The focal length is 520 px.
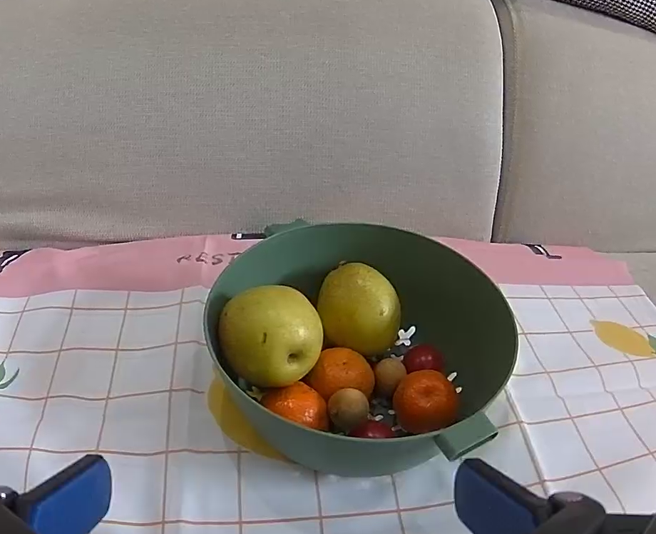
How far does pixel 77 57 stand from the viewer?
1.622 feet

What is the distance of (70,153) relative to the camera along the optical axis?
515mm

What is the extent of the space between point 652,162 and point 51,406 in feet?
2.38

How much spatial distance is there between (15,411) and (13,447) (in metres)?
0.03

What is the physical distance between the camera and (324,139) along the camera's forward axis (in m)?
0.55

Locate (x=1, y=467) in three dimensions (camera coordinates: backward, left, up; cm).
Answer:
(-29.6, 22.3, -13.2)

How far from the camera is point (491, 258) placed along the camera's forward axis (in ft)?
1.76

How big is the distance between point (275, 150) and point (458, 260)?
249mm

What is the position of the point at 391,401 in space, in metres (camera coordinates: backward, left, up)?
(-0.365, -0.045, -0.093)

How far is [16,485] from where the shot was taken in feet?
0.94

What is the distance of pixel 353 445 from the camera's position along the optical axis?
0.26 meters

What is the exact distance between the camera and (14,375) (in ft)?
1.19

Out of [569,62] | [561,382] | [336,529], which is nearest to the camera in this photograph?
[336,529]

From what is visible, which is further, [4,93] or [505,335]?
[4,93]

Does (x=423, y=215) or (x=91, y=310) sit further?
(x=423, y=215)

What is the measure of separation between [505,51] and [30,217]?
0.57m

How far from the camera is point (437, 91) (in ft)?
1.83

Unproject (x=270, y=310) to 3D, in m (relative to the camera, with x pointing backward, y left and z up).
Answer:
(-0.319, 0.034, -0.026)

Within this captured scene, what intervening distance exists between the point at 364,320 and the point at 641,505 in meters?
0.24

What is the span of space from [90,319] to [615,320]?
1.584 ft

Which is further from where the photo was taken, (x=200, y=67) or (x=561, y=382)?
(x=200, y=67)

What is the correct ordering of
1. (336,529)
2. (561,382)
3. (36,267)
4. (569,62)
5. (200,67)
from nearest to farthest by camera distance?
(336,529)
(561,382)
(36,267)
(200,67)
(569,62)

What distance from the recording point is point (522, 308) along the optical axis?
470mm
